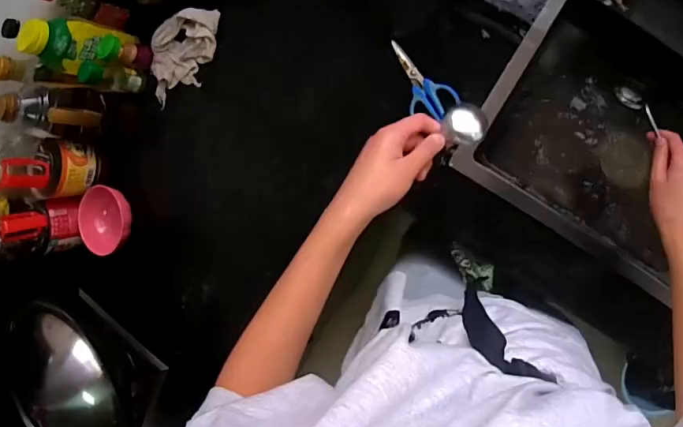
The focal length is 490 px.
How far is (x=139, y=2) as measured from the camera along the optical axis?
0.75 meters

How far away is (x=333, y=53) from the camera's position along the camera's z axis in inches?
28.93

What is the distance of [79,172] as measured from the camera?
2.517ft

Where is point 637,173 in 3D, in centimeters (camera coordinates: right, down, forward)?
(49.1, -7.6, 70.8)

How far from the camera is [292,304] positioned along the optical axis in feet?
1.44

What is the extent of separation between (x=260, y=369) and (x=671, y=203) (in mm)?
484

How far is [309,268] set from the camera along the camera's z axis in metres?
0.44

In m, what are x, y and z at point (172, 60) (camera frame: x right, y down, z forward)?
(-0.295, -0.263, 0.774)

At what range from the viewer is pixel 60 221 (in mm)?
772

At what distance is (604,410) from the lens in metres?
0.34

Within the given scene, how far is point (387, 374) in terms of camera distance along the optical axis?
11.89 inches

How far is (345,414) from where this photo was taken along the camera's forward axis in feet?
0.90

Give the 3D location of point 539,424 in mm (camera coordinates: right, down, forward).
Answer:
(134, 146, 294)
